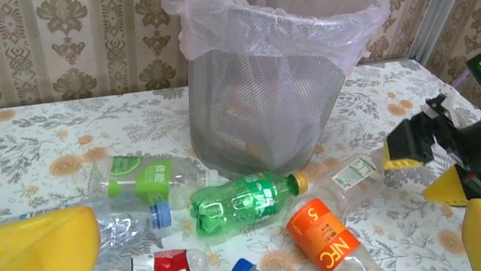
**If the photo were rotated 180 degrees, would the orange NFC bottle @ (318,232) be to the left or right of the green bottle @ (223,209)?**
left

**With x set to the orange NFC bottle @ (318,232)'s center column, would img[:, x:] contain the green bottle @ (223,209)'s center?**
no

